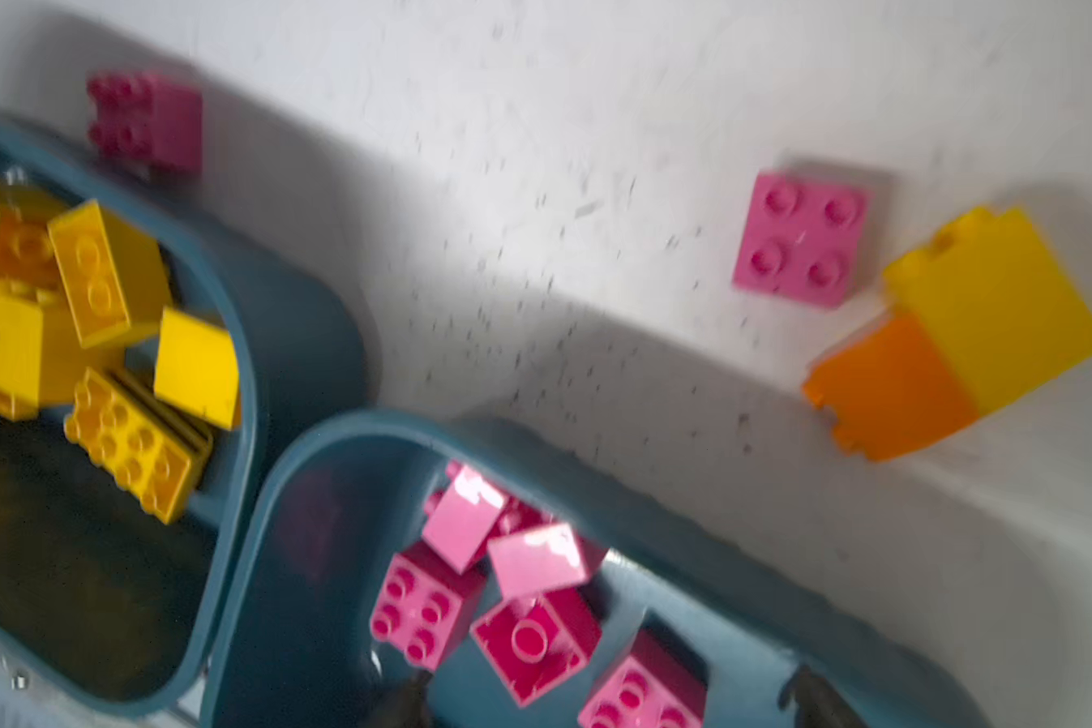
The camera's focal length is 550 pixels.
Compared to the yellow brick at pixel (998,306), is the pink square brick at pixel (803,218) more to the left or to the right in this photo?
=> left
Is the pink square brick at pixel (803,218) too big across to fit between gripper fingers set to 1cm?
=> yep
